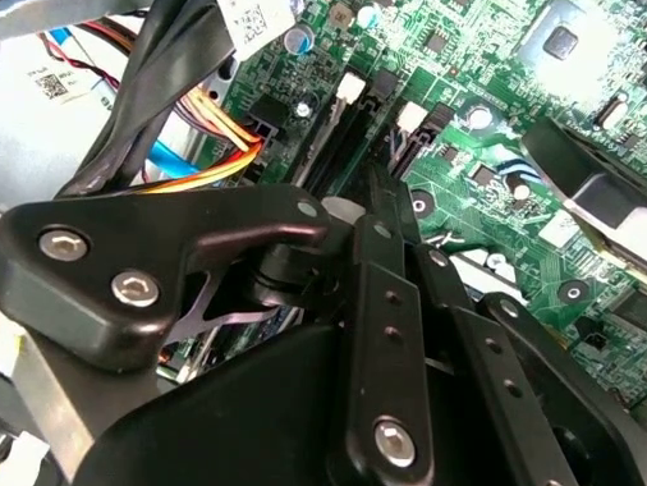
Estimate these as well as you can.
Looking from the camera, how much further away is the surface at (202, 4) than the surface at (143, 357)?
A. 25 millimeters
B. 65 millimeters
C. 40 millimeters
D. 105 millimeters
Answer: A.
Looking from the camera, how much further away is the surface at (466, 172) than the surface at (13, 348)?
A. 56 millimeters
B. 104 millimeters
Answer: B.
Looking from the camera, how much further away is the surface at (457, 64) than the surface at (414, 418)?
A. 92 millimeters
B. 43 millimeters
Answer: A.
